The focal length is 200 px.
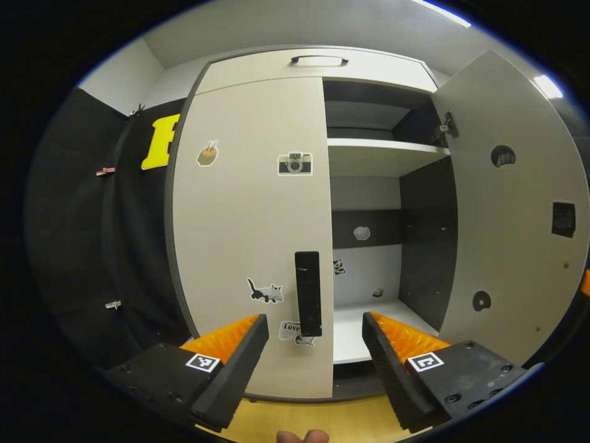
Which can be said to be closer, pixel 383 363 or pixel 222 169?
pixel 383 363

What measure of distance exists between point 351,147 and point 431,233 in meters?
0.29

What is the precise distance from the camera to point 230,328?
0.12 m

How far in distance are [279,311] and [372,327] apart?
203 mm

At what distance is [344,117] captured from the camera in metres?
0.47

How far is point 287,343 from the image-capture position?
28.4cm

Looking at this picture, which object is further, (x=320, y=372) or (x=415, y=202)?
(x=415, y=202)

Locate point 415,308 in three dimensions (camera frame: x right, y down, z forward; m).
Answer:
(0.340, 0.285, 0.434)

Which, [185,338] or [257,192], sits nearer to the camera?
[257,192]

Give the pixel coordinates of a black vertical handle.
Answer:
[307, 292]

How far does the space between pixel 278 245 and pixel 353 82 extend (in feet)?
1.24

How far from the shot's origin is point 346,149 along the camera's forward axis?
32.6 cm

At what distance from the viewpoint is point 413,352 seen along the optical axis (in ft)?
0.23

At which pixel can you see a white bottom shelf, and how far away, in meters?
(352, 332), 0.413 meters

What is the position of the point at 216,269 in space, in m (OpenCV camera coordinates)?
(-0.126, 0.085, 0.285)

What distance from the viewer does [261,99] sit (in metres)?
0.28

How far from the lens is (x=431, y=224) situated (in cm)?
38.0

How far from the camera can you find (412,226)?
0.48 metres

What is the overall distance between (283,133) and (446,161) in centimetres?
32.0

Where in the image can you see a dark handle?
(319, 59)
